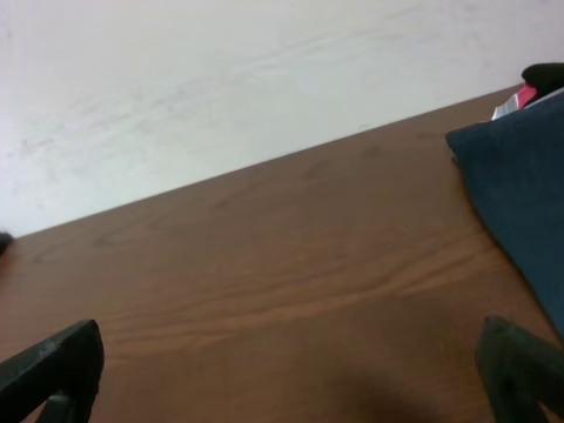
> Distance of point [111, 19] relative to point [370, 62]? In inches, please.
14in.
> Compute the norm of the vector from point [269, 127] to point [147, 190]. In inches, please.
9in.
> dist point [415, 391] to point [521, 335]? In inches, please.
8in.
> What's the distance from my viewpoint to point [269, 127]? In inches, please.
23in.
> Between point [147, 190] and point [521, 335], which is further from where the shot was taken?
Point [147, 190].
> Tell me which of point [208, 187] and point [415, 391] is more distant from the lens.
Point [208, 187].
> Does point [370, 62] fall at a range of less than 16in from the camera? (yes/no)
No.
